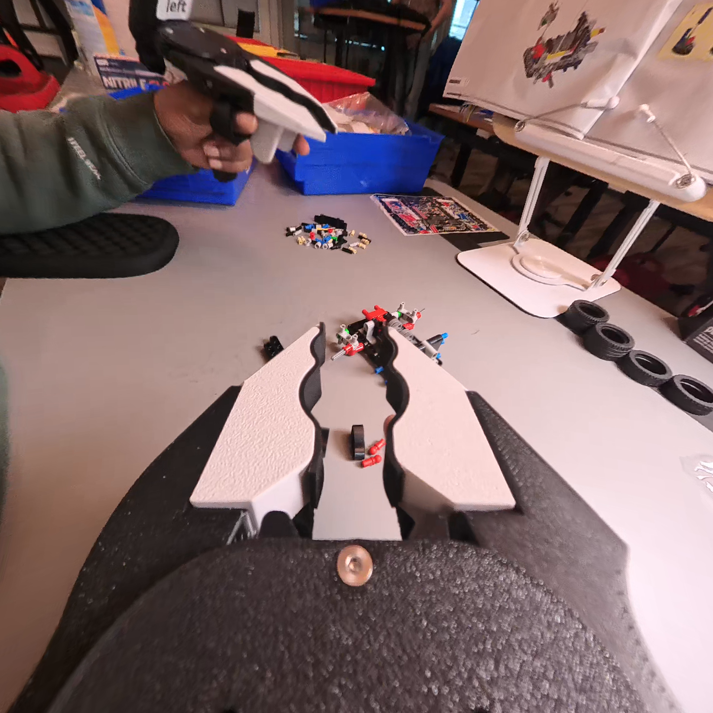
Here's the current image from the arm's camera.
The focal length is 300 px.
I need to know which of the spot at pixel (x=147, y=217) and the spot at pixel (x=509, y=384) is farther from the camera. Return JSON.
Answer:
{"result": "spot at pixel (x=147, y=217)"}
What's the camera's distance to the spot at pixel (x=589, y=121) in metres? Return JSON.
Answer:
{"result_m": 0.323}
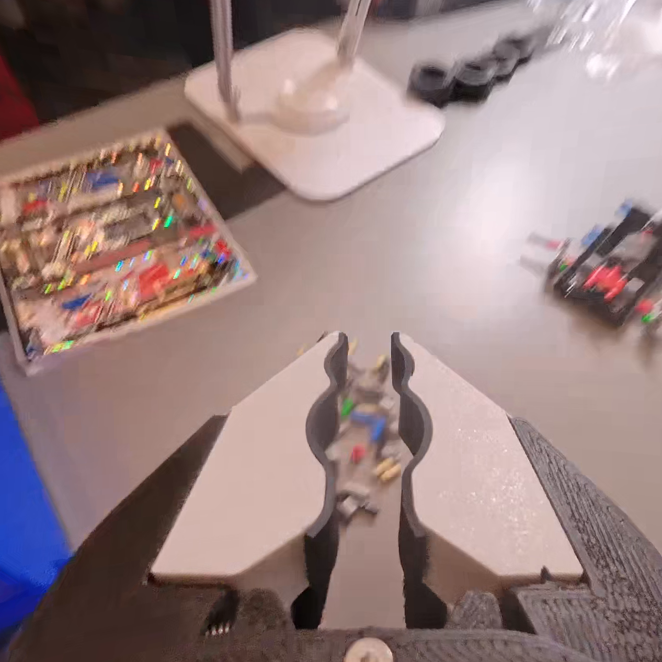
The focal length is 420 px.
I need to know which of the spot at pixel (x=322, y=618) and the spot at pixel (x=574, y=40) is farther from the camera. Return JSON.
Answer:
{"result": "spot at pixel (x=574, y=40)"}
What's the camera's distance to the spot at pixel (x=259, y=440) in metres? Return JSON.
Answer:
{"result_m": 0.088}
